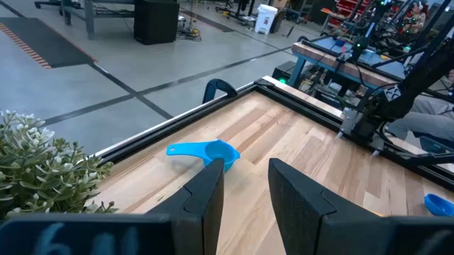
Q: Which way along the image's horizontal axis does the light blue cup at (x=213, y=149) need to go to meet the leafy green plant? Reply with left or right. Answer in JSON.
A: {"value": "left"}
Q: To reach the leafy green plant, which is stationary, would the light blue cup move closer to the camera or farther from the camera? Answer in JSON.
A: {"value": "closer"}
